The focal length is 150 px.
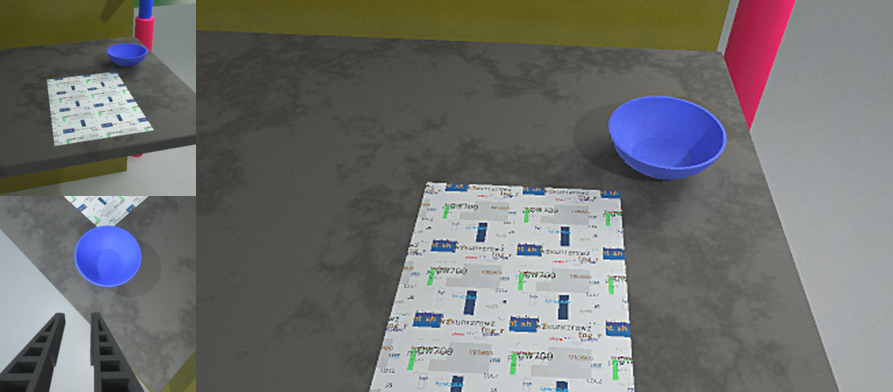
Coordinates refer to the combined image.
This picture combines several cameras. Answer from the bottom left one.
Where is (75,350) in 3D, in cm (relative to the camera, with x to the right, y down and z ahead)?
(-16.2, 40.2, 108.7)

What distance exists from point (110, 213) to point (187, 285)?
0.790 feet

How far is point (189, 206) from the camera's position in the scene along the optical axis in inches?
14.54

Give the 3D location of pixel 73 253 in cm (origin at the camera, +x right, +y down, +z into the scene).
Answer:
(-5.4, -9.1, 34.2)

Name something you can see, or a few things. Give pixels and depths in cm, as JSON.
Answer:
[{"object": "bowl", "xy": [107, 256], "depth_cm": 33.6}]

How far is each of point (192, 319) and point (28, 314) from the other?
110.1 cm

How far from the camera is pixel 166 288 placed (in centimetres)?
32.4

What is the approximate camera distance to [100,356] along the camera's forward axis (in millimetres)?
64

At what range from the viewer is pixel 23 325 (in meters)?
1.125

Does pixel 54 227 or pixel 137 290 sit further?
pixel 54 227

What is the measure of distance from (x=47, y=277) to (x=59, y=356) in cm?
90.5

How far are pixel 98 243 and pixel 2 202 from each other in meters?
0.262

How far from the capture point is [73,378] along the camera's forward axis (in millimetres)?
1046

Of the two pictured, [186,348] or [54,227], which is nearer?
[186,348]

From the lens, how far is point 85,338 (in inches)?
43.54

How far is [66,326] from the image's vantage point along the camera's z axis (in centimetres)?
112.4

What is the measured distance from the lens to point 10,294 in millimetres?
1177
